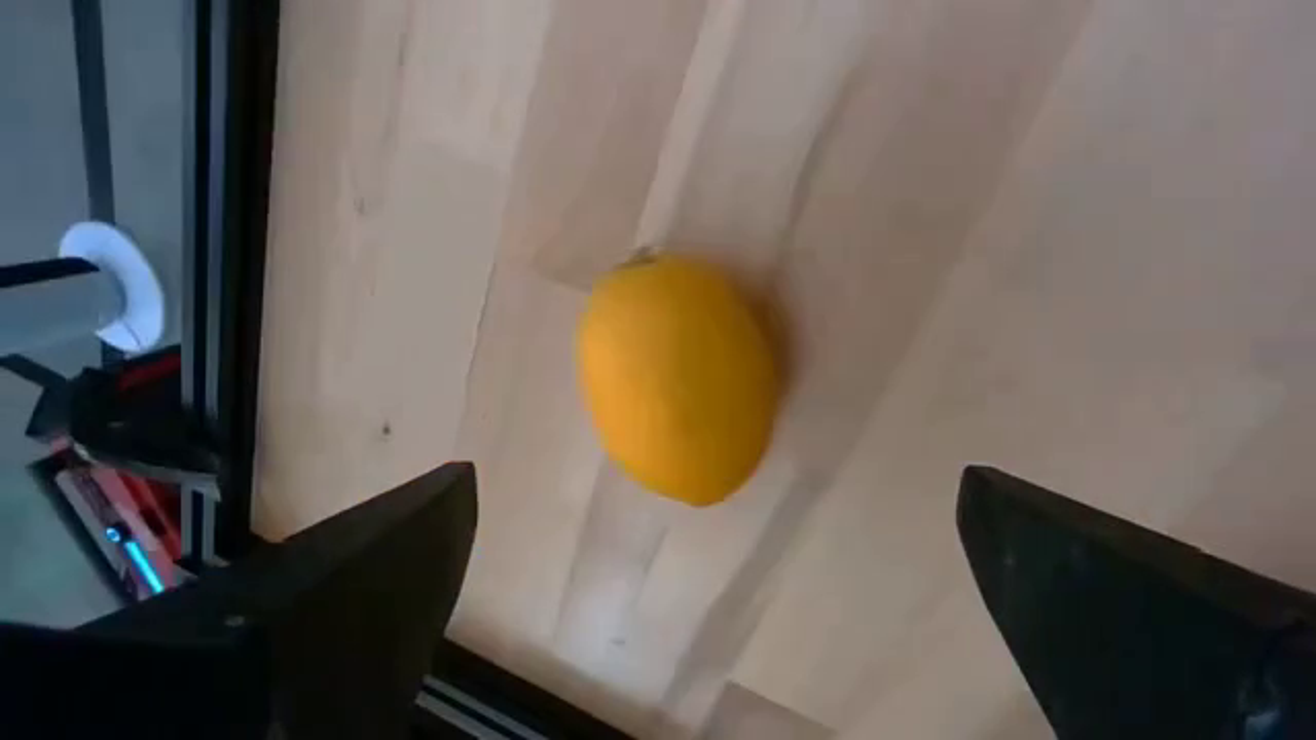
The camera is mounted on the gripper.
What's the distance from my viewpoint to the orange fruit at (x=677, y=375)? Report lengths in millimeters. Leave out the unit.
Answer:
189
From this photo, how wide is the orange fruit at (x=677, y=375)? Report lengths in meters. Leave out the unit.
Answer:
0.057
